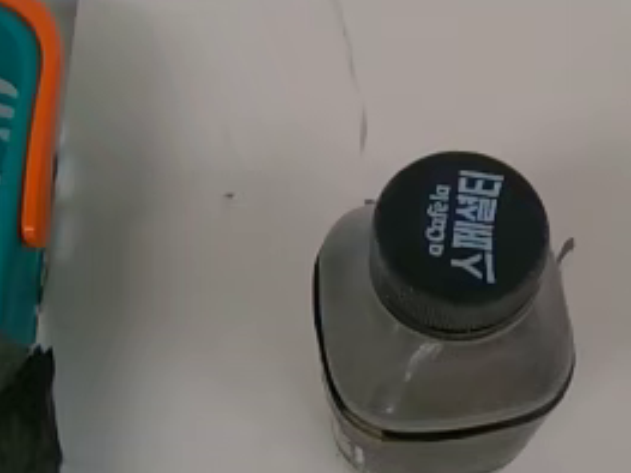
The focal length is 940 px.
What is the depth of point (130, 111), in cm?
40.0
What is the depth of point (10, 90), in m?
0.399
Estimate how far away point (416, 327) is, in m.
0.208
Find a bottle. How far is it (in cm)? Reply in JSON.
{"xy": [442, 339], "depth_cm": 20.9}
